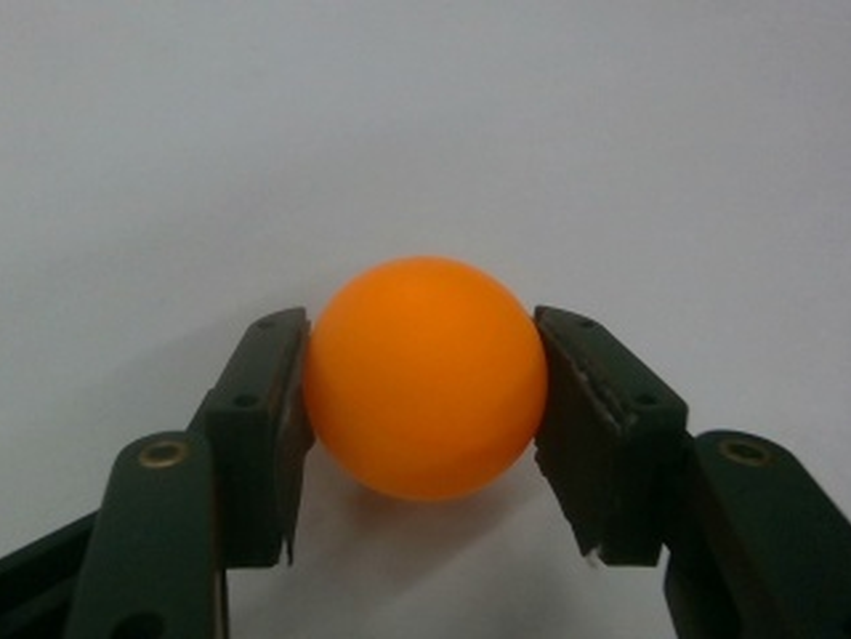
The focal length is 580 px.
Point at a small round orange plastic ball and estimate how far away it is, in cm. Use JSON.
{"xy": [424, 382], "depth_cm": 7.8}
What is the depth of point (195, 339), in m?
0.13
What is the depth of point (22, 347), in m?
0.12
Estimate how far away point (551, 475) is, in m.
0.09
